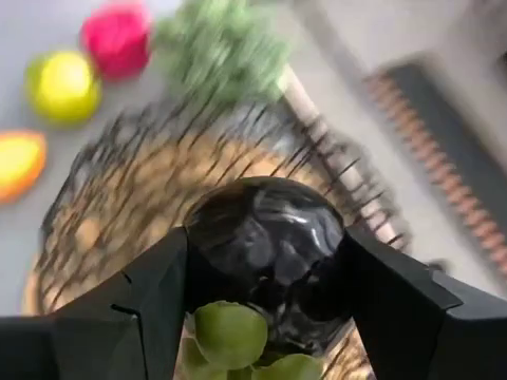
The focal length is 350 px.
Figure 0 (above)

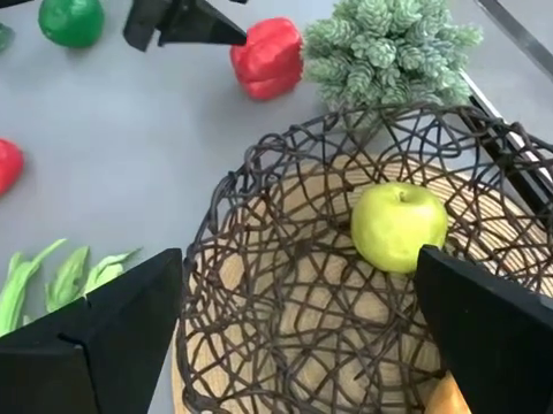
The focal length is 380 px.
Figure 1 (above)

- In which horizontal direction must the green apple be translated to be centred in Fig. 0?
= right
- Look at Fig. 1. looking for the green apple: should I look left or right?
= right
